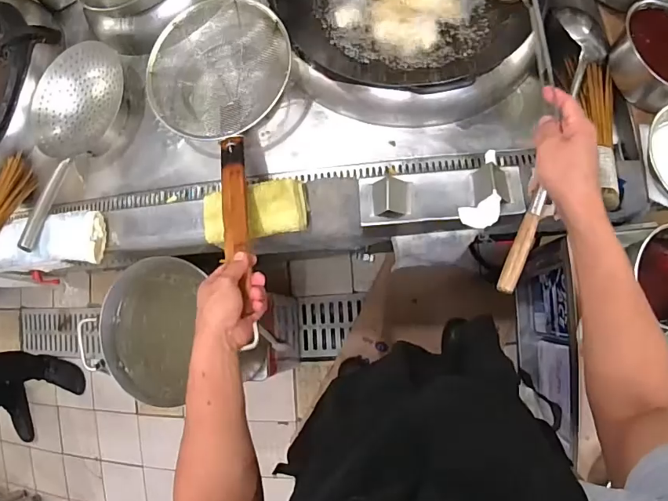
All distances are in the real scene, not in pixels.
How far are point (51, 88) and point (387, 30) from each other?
2.336 ft

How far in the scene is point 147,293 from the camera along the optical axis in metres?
0.993

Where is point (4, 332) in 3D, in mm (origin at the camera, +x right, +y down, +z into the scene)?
(-1385, 356, 1668)

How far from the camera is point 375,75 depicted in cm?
73.9

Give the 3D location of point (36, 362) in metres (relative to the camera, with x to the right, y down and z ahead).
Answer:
(-1.138, 0.437, 1.562)

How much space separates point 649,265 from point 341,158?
572mm

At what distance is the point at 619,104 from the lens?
71.9 centimetres

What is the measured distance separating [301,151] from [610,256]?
0.588 meters

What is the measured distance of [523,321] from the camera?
1.190 meters

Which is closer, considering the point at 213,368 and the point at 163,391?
the point at 213,368

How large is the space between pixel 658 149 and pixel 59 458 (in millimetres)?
2079

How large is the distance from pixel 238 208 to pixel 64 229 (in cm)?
35.2

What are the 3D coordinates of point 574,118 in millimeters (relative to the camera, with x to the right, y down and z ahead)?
(252, -137, 447)

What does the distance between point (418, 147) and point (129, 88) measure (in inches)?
23.60

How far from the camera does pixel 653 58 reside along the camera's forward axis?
596 millimetres

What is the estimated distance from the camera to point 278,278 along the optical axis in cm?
151.0

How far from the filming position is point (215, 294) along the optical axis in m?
0.568

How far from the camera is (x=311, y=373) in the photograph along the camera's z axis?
1497 millimetres

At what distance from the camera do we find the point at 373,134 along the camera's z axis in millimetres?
835
